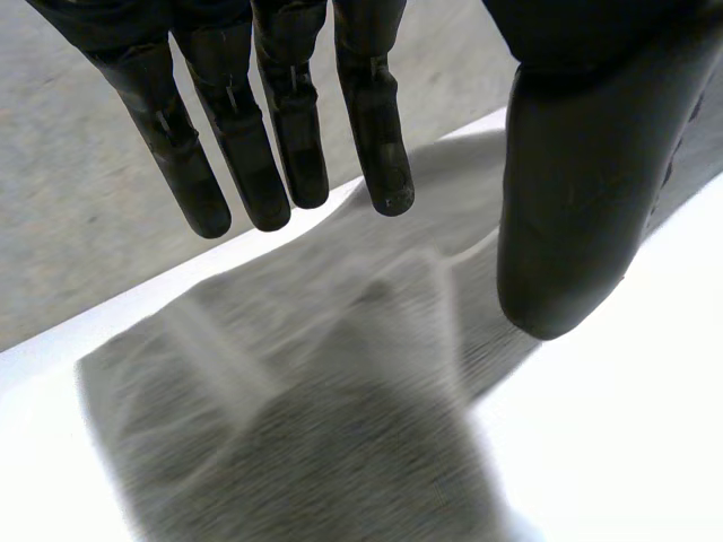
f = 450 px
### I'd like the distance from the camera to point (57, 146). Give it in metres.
~0.521 m

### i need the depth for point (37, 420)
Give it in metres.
~0.369 m

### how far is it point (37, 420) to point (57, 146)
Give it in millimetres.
~327 mm

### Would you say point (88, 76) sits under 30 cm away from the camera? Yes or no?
no

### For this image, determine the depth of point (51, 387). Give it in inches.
~16.0 in

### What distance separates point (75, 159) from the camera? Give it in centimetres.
~53.3 cm

